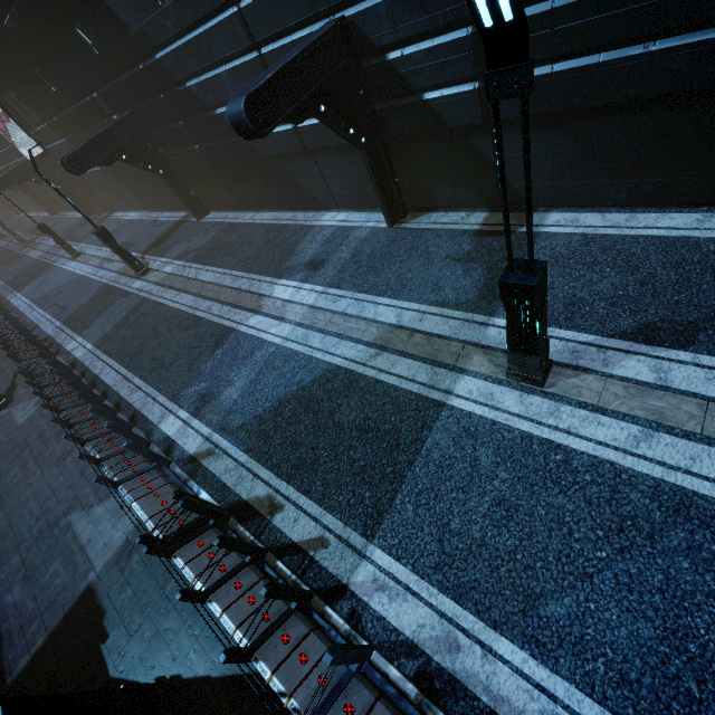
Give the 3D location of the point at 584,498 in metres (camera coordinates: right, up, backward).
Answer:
(3.24, -2.02, -5.10)

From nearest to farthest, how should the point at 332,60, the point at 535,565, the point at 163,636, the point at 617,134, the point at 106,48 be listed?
the point at 535,565 < the point at 163,636 < the point at 617,134 < the point at 332,60 < the point at 106,48

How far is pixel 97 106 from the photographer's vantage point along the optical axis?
53.2 feet

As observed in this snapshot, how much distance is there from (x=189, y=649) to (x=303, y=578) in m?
2.26

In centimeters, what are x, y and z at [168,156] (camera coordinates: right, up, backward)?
(-868, 919, -1639)

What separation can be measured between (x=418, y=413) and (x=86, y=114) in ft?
71.9

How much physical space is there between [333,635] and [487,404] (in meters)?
4.36

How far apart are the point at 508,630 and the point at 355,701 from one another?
2101 mm

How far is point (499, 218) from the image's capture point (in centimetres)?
944

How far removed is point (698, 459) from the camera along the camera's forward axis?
487 cm

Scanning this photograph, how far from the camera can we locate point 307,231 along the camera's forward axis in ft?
43.2

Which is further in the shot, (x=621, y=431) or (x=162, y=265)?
(x=162, y=265)

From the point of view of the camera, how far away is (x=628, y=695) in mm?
3900

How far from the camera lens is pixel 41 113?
2052 cm

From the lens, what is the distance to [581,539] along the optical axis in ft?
15.9

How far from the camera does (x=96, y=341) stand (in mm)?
14586

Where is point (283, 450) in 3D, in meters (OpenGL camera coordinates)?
(-1.59, -2.00, -7.66)

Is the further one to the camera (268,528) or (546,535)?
(268,528)

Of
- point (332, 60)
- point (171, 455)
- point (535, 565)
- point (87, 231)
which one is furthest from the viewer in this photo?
point (87, 231)

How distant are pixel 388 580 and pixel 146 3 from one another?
16214 mm

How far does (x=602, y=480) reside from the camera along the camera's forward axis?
203 inches

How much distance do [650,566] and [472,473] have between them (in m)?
2.38
